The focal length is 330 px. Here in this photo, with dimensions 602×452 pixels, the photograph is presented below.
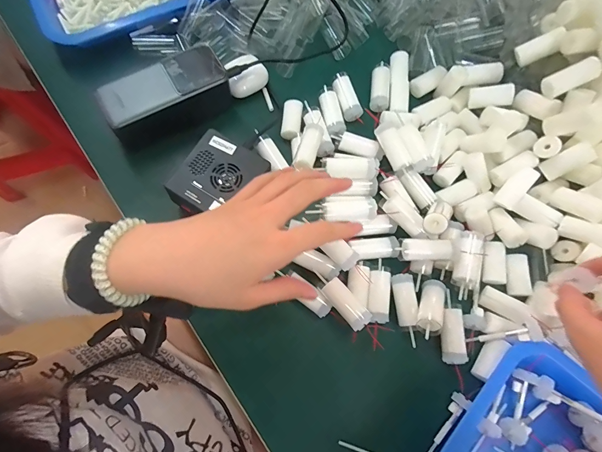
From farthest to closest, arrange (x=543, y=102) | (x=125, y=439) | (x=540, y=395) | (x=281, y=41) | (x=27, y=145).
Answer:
(x=27, y=145)
(x=281, y=41)
(x=543, y=102)
(x=540, y=395)
(x=125, y=439)

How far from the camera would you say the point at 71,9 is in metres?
0.385

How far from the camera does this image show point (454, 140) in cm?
38.4

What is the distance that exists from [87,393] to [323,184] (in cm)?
30.5

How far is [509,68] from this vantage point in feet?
1.317

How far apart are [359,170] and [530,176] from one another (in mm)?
162

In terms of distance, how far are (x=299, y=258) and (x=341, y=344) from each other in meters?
0.091

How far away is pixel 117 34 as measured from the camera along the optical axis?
0.378 metres

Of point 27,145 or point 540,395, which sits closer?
point 540,395

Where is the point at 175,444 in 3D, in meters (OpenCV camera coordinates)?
(-0.134, 0.231, 0.328)

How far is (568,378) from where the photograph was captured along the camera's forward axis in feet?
1.030

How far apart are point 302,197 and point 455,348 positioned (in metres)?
0.207

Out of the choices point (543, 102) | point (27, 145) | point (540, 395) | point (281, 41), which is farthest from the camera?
point (27, 145)

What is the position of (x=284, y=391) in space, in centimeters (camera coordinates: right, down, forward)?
(-1.6, 15.5, 30.1)

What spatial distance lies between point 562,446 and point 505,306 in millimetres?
124

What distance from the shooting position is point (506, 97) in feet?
1.236

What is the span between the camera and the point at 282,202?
0.236 metres

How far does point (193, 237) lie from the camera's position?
0.218m

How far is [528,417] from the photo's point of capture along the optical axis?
0.310 metres

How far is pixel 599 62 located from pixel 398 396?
14.22 inches

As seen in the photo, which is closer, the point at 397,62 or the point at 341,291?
the point at 341,291

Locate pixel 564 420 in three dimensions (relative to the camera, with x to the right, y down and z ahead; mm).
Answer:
(236, 176, 314)

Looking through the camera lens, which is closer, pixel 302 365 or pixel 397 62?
pixel 302 365
